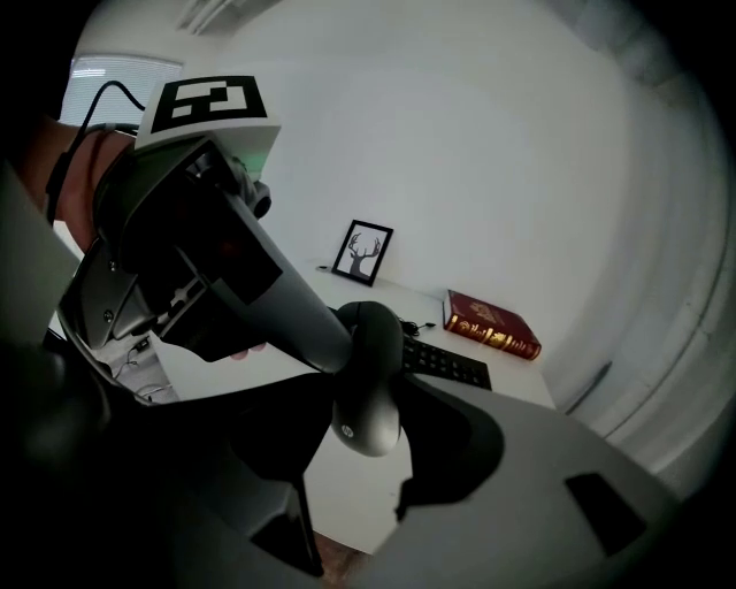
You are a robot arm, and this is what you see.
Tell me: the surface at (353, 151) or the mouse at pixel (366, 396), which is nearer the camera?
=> mouse at pixel (366, 396)
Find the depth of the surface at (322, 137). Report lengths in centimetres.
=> 51.9
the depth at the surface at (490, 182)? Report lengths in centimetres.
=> 39.2
